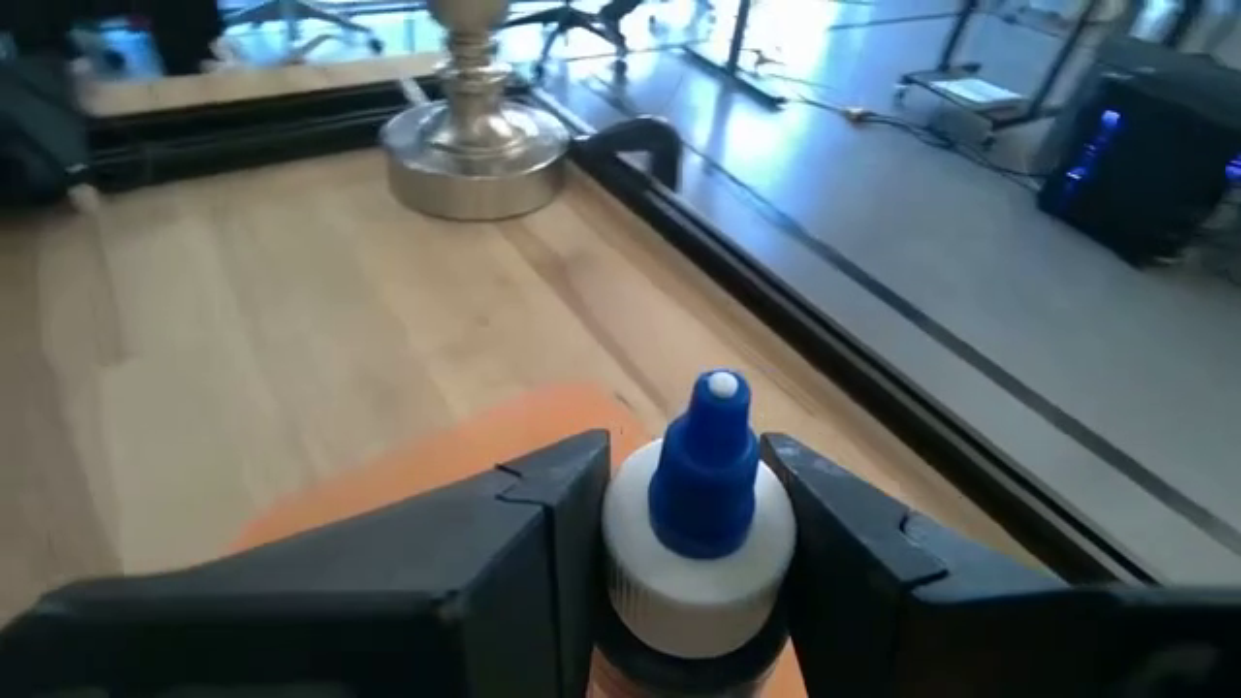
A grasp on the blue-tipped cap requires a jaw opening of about one centimetre.
